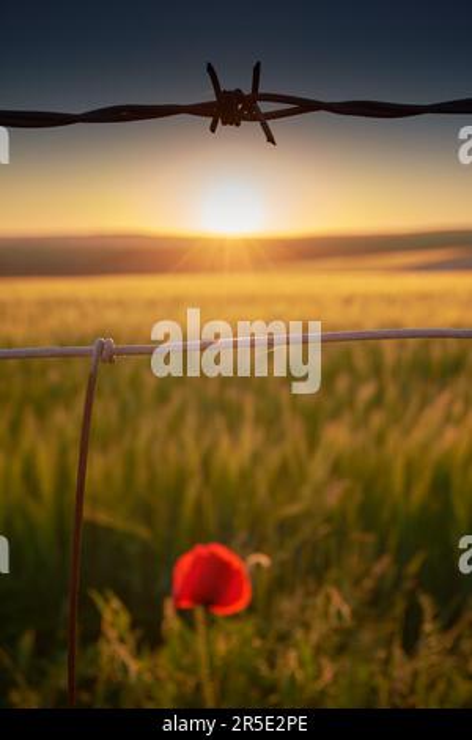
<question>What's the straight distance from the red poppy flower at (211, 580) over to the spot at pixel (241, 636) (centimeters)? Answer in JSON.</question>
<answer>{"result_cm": 21.7}</answer>
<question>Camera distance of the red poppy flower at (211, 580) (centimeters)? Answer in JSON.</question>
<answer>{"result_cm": 115.0}</answer>
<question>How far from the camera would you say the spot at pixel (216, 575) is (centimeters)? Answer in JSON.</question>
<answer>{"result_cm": 114.9}</answer>
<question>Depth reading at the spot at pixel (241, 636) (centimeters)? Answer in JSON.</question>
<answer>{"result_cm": 134.9}</answer>
